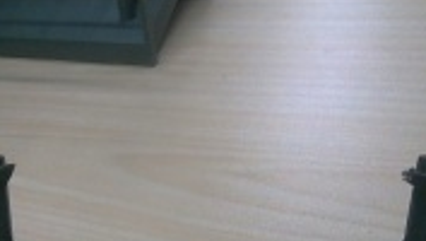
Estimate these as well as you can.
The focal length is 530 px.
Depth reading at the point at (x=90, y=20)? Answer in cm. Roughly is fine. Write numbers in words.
Twenty-eight centimetres.
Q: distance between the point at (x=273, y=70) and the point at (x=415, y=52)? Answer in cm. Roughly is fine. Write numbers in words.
Seven centimetres.
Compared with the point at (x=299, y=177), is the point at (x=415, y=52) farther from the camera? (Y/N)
Y.
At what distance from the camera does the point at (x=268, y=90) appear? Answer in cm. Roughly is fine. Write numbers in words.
Twenty-four centimetres.
